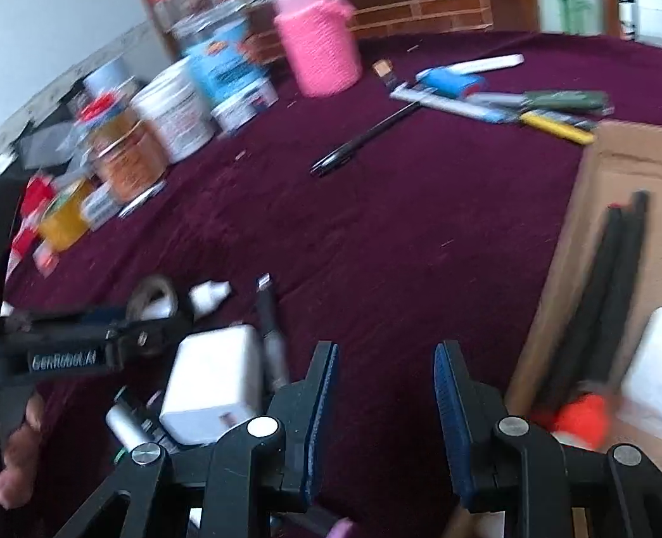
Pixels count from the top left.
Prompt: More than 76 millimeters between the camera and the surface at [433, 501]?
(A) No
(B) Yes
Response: B

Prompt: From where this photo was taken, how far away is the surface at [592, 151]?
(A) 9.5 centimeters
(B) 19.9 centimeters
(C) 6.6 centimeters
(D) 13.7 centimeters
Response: B

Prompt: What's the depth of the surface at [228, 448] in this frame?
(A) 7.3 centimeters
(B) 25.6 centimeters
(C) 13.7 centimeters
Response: A

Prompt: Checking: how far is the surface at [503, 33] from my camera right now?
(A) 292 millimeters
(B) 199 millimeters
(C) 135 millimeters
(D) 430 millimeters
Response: D

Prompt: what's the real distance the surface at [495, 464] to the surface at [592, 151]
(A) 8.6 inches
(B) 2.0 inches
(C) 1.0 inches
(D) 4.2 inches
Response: A

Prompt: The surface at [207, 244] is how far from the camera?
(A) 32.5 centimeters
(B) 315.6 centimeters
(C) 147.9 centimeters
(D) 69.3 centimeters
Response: A

